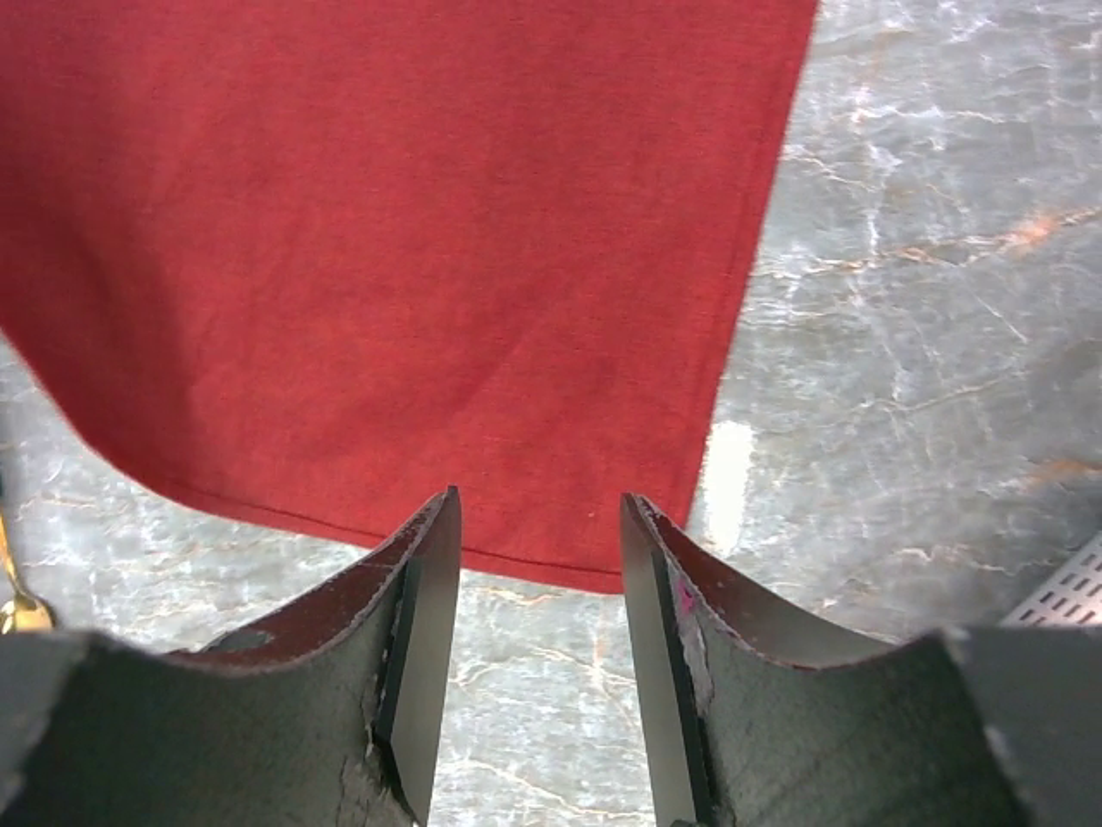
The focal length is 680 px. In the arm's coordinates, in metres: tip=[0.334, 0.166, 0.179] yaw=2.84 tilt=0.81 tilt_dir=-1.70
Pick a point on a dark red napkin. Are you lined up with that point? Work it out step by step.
Dark red napkin: pixel (341, 259)
Spot straight below the gripper: (606, 436)
Gap right in the picture ≈ -0.126 m
Gap up in the picture ≈ 0.085 m
Picture right, in the arm's axes = (cos(yaw), sin(yaw)) = (cos(2.84), sin(2.84)) = (-0.955, 0.297)
Picture up, in the arm's axes = (-sin(yaw), cos(yaw)) = (-0.297, -0.955)
Move = gap right × picture right + gap up × picture up = -0.126 × (-0.955, 0.297) + 0.085 × (-0.297, -0.955) = (0.095, -0.119) m
Target = tip + move = (0.334, 0.166) + (0.095, -0.119) = (0.429, 0.047) m
Length of the move = √(0.095² + (-0.119)²) = 0.152 m
Lined up (within 0.02 m)? 0.152 ≥ 0.02, so no
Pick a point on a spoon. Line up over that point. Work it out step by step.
Spoon: pixel (24, 612)
Spot straight below the gripper: (606, 436)
Gap right in the picture ≈ -0.318 m
Gap up in the picture ≈ -0.098 m
Picture right, in the arm's axes = (cos(yaw), sin(yaw)) = (cos(2.84), sin(2.84)) = (-0.955, 0.297)
Picture up, in the arm's axes = (-sin(yaw), cos(yaw)) = (-0.297, -0.955)
Move = gap right × picture right + gap up × picture up = -0.318 × (-0.955, 0.297) + (-0.098) × (-0.297, -0.955) = (0.333, -0.001) m
Target = tip + move = (0.334, 0.166) + (0.333, -0.001) = (0.667, 0.165) m
Length of the move = √(0.333² + (-0.001)²) = 0.333 m
Lined up already (within 0.02 m)? 0.333 ≥ 0.02, so no
